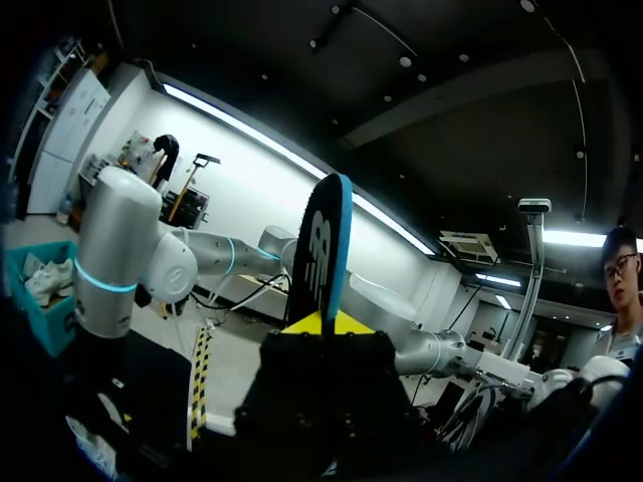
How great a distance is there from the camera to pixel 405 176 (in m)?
3.394

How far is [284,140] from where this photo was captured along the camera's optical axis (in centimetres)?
276.8

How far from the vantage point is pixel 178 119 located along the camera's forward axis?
95.16 inches

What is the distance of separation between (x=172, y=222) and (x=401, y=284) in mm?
4358

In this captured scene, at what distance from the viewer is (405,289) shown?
4389 mm

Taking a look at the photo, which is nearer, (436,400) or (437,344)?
(437,344)

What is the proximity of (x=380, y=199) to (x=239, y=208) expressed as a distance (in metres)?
2.294

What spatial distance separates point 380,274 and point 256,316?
8.010 ft

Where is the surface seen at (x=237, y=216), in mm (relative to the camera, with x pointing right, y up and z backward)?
(-1292, 301, -2916)

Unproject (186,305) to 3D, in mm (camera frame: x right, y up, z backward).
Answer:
(-1832, -907, -2240)

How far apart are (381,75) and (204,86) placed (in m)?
2.546

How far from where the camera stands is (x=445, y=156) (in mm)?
2465

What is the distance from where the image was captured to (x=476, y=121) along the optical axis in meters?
1.647

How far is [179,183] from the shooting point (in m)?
2.514

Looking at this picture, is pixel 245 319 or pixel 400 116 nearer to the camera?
pixel 400 116

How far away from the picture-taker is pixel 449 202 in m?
3.344

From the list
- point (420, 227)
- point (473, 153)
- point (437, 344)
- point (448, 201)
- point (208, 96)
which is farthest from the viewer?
point (420, 227)
